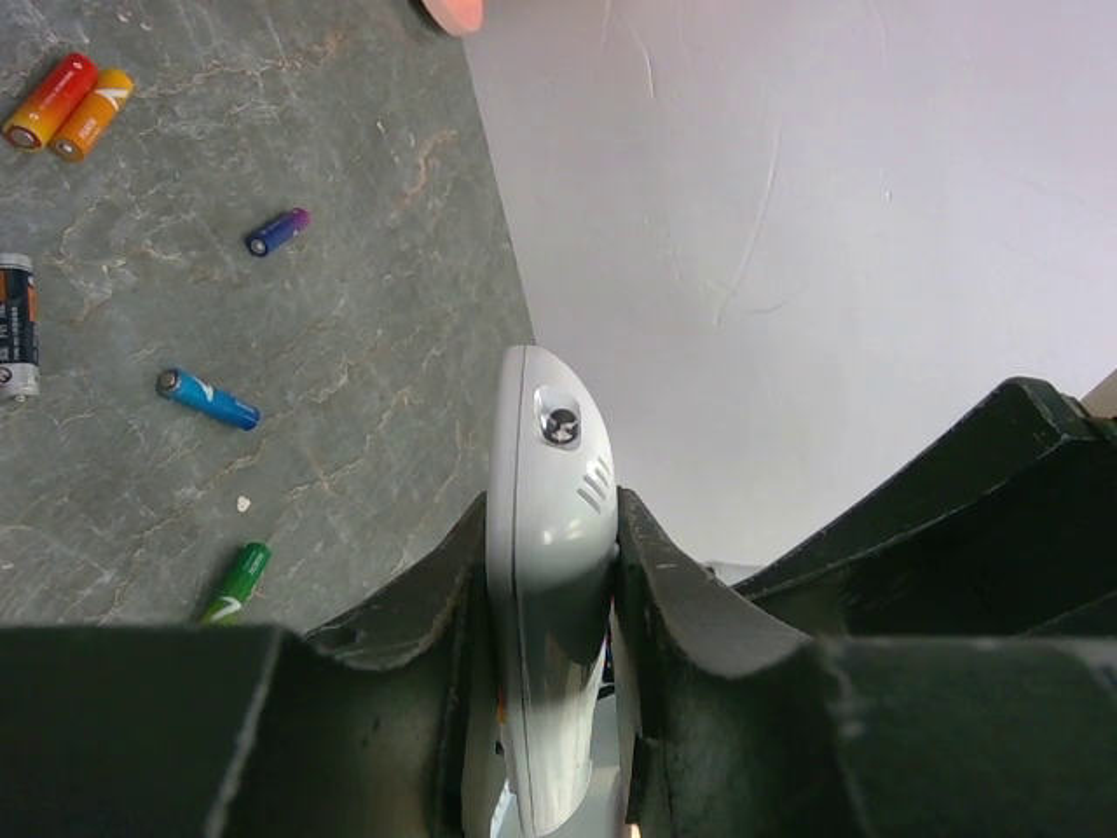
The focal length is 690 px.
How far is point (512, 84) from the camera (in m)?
0.68
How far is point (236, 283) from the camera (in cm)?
29.6
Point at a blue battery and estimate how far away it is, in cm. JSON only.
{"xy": [177, 384], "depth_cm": 24.6}
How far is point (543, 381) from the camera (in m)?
0.11
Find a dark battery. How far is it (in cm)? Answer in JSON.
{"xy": [18, 280], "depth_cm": 19.6}
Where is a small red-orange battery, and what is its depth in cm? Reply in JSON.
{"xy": [72, 79], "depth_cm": 22.4}
